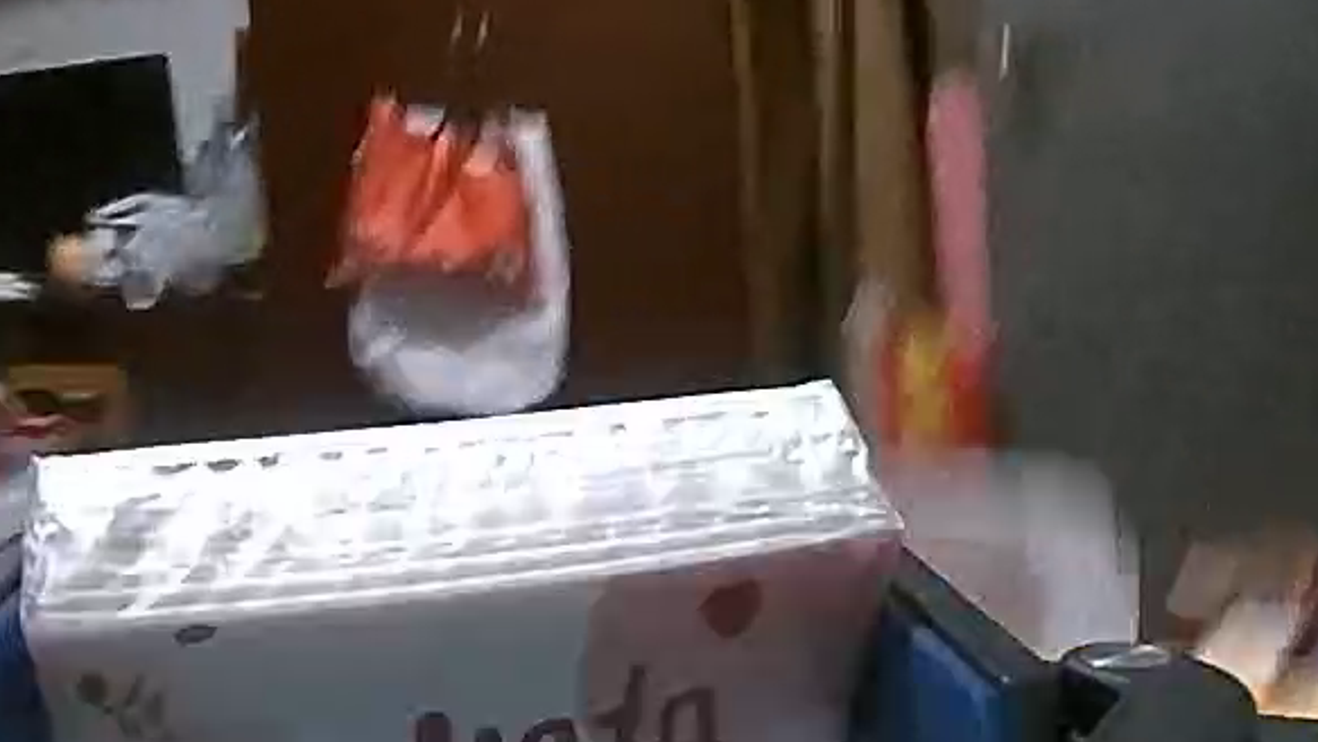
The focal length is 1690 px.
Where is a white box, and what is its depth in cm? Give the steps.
Position in the image: (536, 661)
Opposite edges: (48, 711), (869, 631)
Apparent size = √((869 − 48)² + (711 − 631)²) = 825 px
Real size ≈ 5.8 cm
Distance from the camera = focal length × real size / apparent size = 1690 × 5.8 / 825 = 11.9 cm
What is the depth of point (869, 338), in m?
2.509
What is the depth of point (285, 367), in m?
2.665
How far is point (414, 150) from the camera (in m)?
2.520
